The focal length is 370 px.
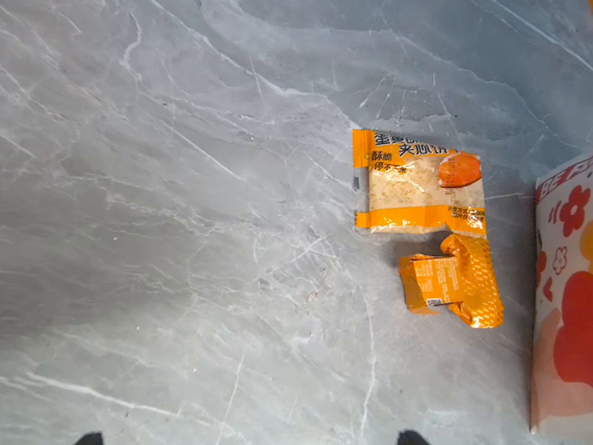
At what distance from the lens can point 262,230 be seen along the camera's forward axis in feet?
0.823

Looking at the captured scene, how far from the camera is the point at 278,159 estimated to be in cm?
27.1

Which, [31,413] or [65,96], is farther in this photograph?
[65,96]

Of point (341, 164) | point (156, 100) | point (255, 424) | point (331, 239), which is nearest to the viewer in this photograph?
point (255, 424)

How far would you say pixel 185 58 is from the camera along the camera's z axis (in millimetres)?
260

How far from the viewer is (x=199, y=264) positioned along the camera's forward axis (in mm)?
227

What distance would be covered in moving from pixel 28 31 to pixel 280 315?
234 millimetres

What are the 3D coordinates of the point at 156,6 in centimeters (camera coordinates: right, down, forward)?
(-10.2, -14.4, 26.0)

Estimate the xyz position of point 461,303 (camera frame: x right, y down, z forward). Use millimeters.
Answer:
(121, 57, 287)

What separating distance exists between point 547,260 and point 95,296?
323 millimetres

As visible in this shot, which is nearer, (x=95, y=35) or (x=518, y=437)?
(x=95, y=35)

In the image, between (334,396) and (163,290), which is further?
(334,396)

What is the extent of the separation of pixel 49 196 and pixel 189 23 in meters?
0.154

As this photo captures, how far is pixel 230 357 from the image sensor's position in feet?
0.725

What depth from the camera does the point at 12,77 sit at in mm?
208

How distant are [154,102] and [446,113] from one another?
254mm

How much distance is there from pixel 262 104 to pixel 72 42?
0.431 ft

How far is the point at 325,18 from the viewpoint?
1.061ft

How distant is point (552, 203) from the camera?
31.3 cm

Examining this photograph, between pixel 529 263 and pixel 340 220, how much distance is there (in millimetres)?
188

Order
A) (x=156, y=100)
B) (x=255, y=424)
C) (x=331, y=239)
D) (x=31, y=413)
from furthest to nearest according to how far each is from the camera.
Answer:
(x=331, y=239)
(x=156, y=100)
(x=255, y=424)
(x=31, y=413)

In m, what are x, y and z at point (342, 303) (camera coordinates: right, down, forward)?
(0.031, 0.054, 0.263)

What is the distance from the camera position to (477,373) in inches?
11.67
